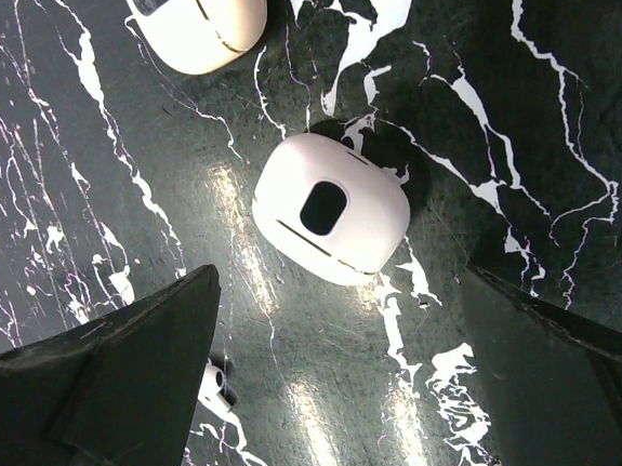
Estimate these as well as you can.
Is the white charging case at <328, 208> less than 0.062 meters from the gripper's fingertips? True or false?

True

